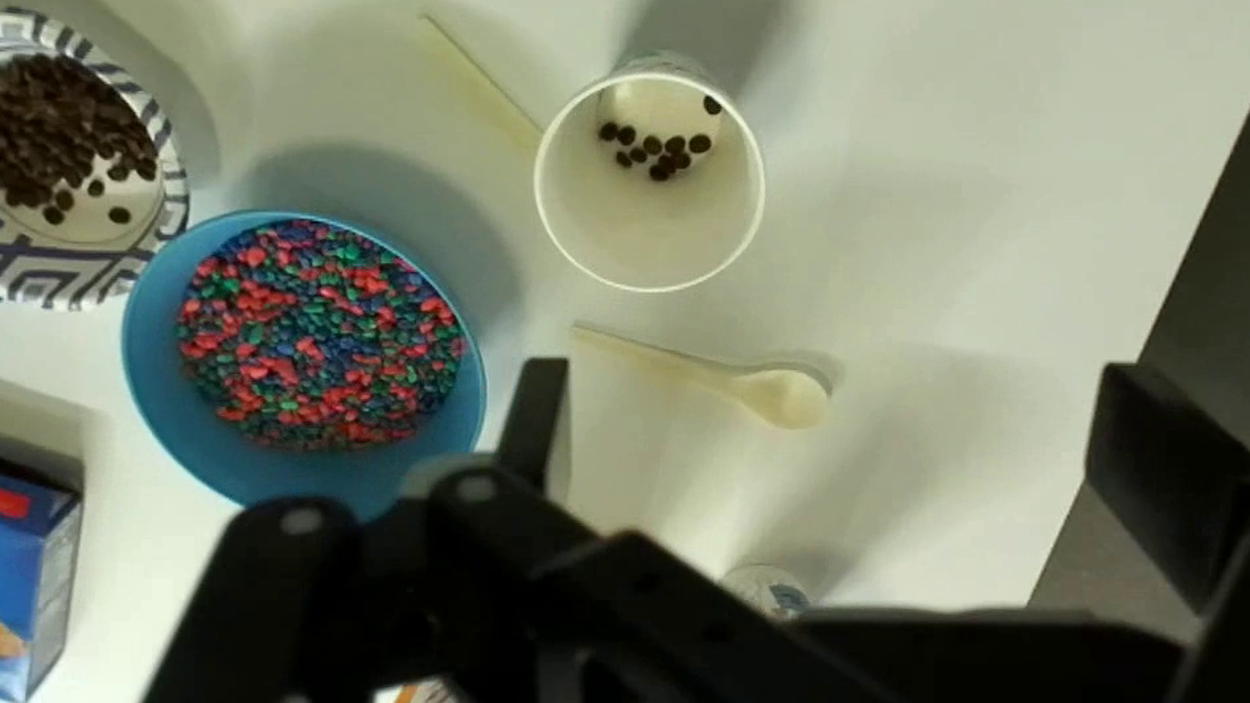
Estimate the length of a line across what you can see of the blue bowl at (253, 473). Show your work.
Actual size ~ 17.3 cm
Edges: (123, 339), (485, 386)
Apparent size = sqrt((485 - 123)**2 + (386 - 339)**2) = 365 px
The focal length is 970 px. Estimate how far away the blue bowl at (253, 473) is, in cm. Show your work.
Depth = focal length * actual size / apparent size = 970 * 17.3 / 365 = 46.0 cm
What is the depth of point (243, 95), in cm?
47.6
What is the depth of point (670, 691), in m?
0.080
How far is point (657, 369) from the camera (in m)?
0.530
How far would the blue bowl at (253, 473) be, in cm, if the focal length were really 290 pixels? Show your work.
Depth = focal length * actual size / apparent size = 290 * 17.3 / 365 = 13.7 cm
